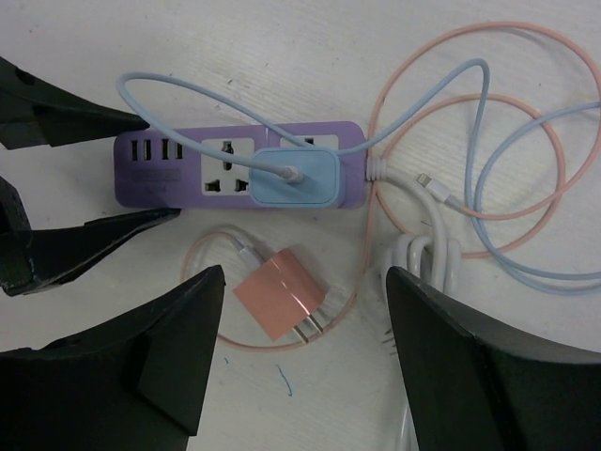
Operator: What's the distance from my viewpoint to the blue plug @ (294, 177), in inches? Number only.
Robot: 7
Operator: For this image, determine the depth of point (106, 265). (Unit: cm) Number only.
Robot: 28
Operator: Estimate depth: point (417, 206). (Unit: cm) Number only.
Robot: 23
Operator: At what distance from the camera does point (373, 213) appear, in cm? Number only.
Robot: 23
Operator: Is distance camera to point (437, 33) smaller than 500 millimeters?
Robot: yes
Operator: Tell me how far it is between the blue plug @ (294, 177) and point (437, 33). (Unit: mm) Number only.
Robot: 137
